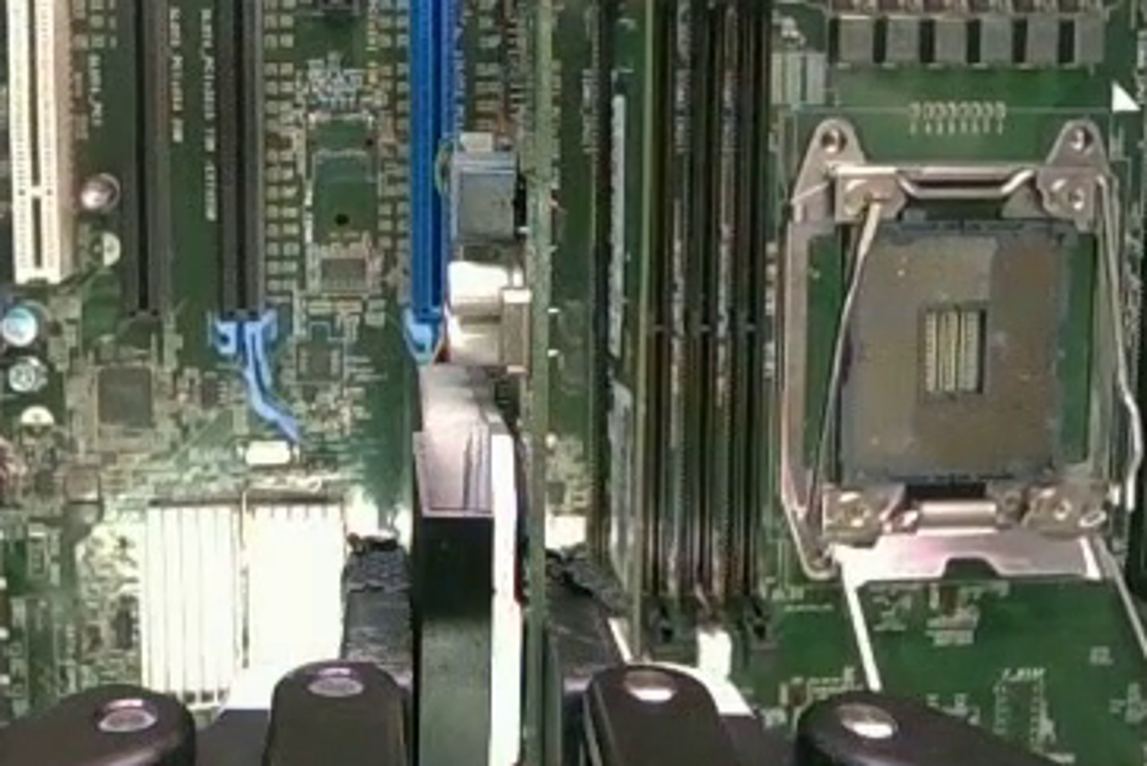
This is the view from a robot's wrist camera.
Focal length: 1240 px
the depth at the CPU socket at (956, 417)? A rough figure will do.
Close to 28 centimetres.
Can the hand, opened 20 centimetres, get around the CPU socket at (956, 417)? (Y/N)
Y
